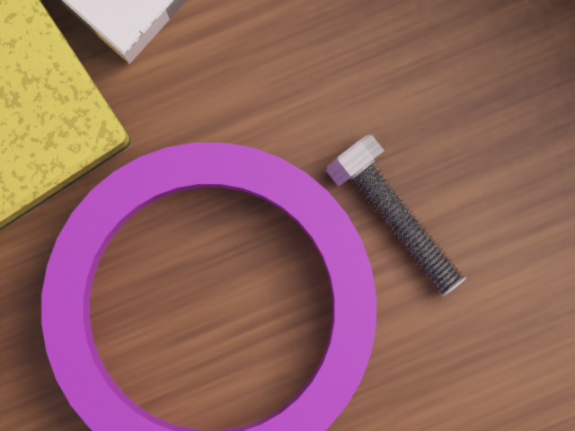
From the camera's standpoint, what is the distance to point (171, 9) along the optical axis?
2.187 feet

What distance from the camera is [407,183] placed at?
0.682 meters

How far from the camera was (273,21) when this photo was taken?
26.89 inches

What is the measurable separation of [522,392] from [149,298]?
4.73 inches

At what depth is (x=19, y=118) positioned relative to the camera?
0.653 m

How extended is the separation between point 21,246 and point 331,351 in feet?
0.341

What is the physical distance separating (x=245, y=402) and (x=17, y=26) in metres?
0.136

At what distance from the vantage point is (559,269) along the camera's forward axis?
2.236 feet

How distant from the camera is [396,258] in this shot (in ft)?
2.235

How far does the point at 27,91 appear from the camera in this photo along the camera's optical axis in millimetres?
653

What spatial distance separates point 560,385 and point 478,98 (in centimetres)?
9.3

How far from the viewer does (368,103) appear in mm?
682

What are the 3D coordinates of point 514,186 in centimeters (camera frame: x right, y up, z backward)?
(7.1, 0.9, -68.2)

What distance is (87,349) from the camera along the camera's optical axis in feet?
2.150

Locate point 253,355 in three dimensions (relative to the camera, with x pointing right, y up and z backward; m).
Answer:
(-0.011, -0.044, -0.680)

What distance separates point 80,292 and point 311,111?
9.3 centimetres

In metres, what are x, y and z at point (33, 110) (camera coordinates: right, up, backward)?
(-0.076, 0.031, -0.653)

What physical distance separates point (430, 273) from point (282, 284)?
47mm
